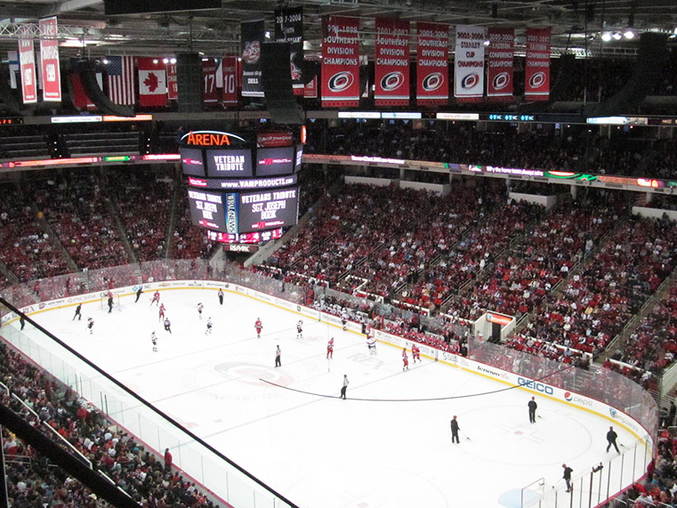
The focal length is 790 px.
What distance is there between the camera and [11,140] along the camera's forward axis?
131 feet

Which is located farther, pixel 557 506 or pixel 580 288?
pixel 580 288

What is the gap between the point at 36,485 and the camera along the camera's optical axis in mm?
5169

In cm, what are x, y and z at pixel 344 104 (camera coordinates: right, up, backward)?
(17, 407, -2153)

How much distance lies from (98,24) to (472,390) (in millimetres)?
16299

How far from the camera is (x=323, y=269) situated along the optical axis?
3668 cm

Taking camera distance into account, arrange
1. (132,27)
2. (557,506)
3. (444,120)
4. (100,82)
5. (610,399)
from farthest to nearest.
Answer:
(444,120)
(100,82)
(132,27)
(610,399)
(557,506)

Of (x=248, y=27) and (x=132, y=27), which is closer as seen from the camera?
(x=248, y=27)

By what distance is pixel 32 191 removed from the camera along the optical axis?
42813 millimetres

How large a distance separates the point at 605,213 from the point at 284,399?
16.9m

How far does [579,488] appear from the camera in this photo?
17398mm

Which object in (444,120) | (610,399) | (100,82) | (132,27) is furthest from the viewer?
(444,120)

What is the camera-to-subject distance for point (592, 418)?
21.6 metres

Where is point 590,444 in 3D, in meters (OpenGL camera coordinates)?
(6.42, -4.85, -20.04)

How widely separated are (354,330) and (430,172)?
47.5 feet

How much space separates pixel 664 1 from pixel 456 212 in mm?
17313

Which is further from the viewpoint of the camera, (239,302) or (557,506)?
(239,302)

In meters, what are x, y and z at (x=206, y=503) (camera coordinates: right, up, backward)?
(-2.26, -4.27, -13.46)

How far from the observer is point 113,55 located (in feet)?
108

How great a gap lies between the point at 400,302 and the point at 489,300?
3.79 m

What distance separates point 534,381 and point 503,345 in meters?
2.66

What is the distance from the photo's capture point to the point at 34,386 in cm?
1079

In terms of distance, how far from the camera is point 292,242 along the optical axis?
40.9 m
